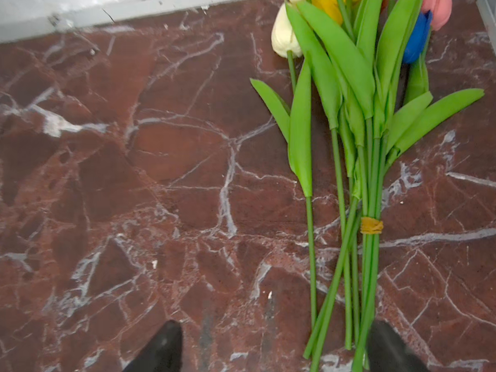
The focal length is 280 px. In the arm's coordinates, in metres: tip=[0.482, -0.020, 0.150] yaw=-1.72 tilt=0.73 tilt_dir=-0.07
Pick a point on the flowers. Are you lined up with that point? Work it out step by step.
Flowers: at (357, 95)
Spot straight below the gripper: (281, 284)
Gap right in the image ~ 0.066 m
Gap up in the image ~ 0.139 m
Image right, in the arm's axes = (cos(yaw), sin(yaw)) = (cos(-1.72), sin(-1.72)) = (-0.149, -0.989)
Image up, in the arm's axes = (-sin(yaw), cos(yaw)) = (0.989, -0.149)
Move = gap right * image right + gap up * image up = 0.066 * (-0.149, -0.989) + 0.139 * (0.989, -0.149) = (0.128, -0.086) m
New position = tip + move = (0.482, -0.020) + (0.128, -0.086) = (0.610, -0.106) m
Length of the move = sqrt(0.128**2 + (-0.086)**2) = 0.154 m
Lined up (within 0.02 m)? 0.154 >= 0.02, so no
